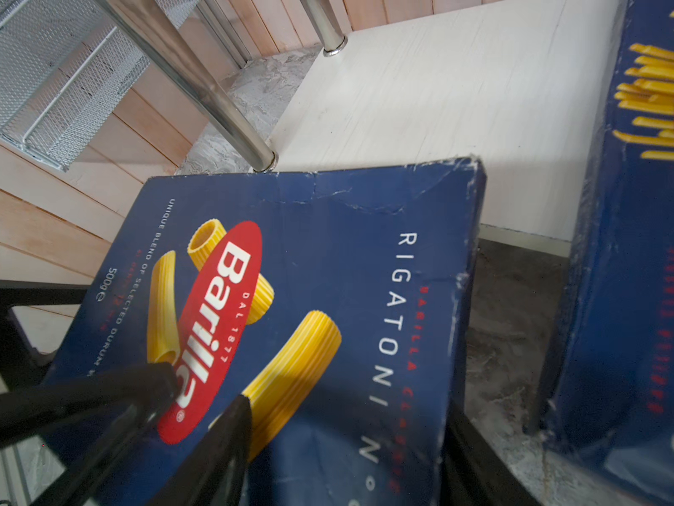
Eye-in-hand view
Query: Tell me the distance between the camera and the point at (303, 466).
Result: about 82 mm
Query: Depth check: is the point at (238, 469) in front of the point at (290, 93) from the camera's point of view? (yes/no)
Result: yes
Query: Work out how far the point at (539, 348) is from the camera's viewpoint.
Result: about 182 mm
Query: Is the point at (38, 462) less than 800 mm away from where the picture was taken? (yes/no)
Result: yes
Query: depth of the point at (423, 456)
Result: about 71 mm
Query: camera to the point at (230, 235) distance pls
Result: about 133 mm
